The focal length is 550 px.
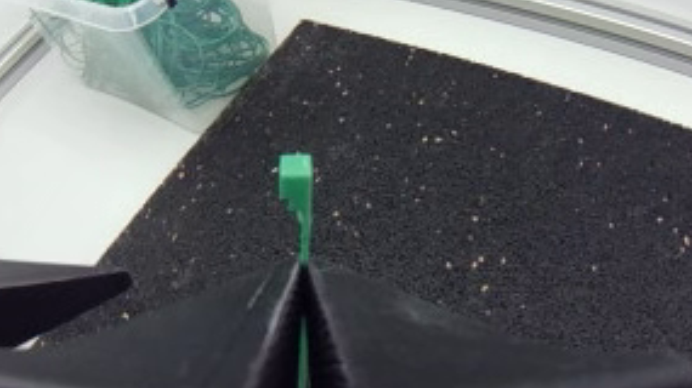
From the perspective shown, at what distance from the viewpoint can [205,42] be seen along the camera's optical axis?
479 millimetres

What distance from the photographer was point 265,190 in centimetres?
46.4

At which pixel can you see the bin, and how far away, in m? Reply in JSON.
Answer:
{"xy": [151, 6], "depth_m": 0.377}

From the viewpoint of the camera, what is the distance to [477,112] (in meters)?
0.472

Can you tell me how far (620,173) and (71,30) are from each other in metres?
0.520

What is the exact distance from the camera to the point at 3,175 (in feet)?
1.788

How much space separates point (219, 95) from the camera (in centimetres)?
52.7

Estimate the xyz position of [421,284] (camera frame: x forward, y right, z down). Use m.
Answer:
(0.394, 0.054, 0.066)

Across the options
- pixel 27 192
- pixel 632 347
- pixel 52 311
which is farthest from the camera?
pixel 27 192

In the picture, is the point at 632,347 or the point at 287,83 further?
the point at 287,83

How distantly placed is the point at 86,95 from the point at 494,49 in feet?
1.525

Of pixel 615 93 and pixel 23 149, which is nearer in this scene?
pixel 615 93

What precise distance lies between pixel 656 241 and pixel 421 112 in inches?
9.12

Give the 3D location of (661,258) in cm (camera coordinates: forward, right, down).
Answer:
(36.7, 23.7, 5.5)

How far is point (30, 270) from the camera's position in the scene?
0.596 ft

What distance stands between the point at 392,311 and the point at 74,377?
4.1 centimetres

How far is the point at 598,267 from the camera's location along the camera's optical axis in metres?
0.374

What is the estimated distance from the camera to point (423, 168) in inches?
17.74
